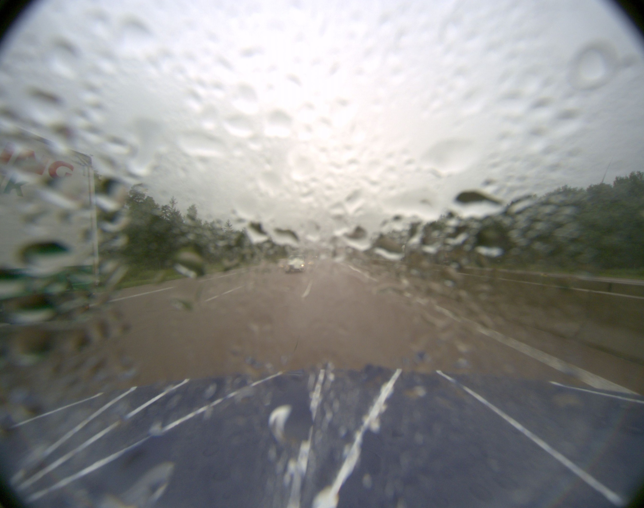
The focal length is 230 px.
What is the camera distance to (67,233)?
4.78 meters

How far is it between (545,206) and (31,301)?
65.6 meters

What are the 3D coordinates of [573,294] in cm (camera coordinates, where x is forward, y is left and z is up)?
(526, -582, -89)

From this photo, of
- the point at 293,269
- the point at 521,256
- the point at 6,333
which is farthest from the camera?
the point at 521,256

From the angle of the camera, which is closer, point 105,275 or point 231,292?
point 105,275

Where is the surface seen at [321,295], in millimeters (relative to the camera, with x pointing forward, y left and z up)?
(8927, 79, -1546)

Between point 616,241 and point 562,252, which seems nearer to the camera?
point 616,241

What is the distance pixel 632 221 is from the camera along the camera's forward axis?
36414 mm

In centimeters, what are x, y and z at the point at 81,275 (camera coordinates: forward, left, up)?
(501, 534, -42)

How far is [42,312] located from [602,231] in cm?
5817

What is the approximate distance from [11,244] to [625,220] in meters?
64.1

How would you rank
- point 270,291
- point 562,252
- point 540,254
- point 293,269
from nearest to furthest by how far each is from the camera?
1. point 270,291
2. point 293,269
3. point 562,252
4. point 540,254

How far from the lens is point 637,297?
15.1 ft

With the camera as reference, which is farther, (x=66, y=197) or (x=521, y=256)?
(x=521, y=256)

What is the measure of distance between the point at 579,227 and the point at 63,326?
59.4 m

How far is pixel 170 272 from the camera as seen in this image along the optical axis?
29.3 m

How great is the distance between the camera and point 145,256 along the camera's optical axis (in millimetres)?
33099

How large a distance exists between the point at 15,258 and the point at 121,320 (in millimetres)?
2992

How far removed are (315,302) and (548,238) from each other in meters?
62.9

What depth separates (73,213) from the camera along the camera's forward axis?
4.92 meters

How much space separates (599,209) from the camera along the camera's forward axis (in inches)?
1467

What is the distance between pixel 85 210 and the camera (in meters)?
5.16

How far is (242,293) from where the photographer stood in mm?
10146
